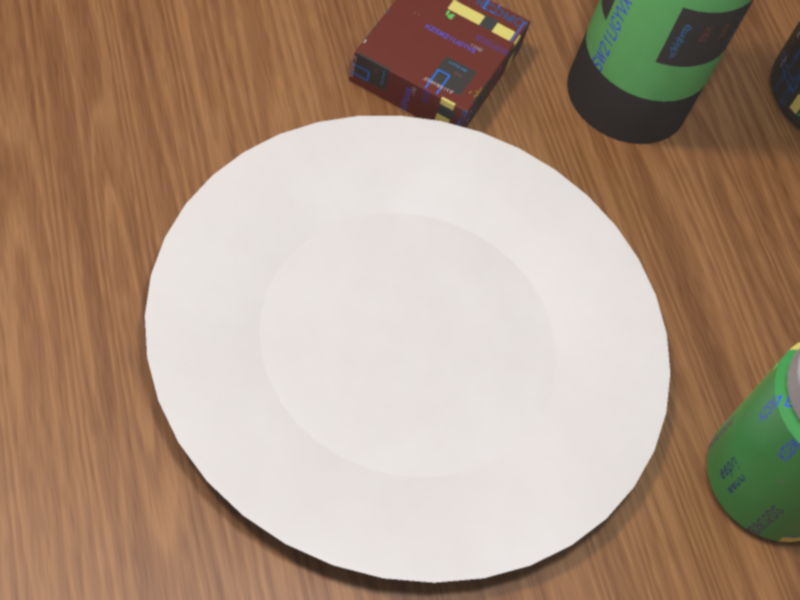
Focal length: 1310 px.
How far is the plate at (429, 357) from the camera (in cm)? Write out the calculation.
True size ≈ 26.7 cm
Endpoints: (162, 244), (652, 452)
Size in the image = √((652 − 162)² + (452 − 244)²) = 532 px
Distance from the camera = focal length × true size ÷ size in the image = 1310 × 26.7 ÷ 532 = 65.7 cm
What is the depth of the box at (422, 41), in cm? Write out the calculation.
True size ≈ 7.7 cm
Endpoints: (380, 19), (497, 81)
Size in the image = √((497 − 380)² + (81 − 19)²) = 132 px
Distance from the camera = focal length × true size ÷ size in the image = 1310 × 7.7 ÷ 132 = 76.4 cm
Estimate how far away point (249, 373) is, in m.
0.644
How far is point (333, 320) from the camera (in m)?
0.671
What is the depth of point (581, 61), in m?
0.760
